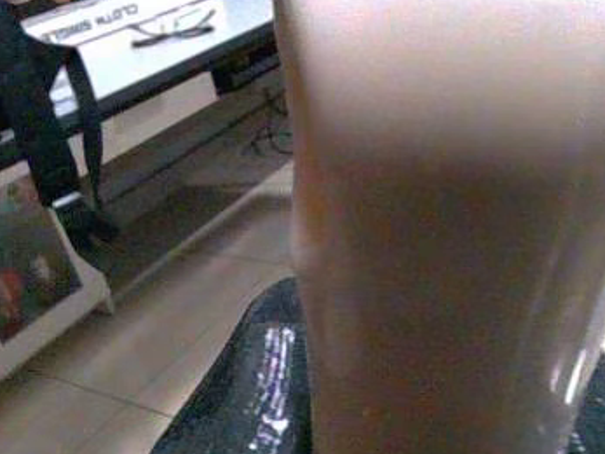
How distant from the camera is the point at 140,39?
0.976 metres

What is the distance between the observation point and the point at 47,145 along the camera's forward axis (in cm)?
64.0

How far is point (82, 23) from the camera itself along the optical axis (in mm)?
1109

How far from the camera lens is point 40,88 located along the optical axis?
641 millimetres

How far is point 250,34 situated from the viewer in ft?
2.913

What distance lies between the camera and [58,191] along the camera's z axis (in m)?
0.645

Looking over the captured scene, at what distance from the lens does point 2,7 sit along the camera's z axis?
0.619 metres

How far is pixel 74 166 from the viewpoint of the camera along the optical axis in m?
0.654

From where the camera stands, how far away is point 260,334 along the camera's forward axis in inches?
2.74
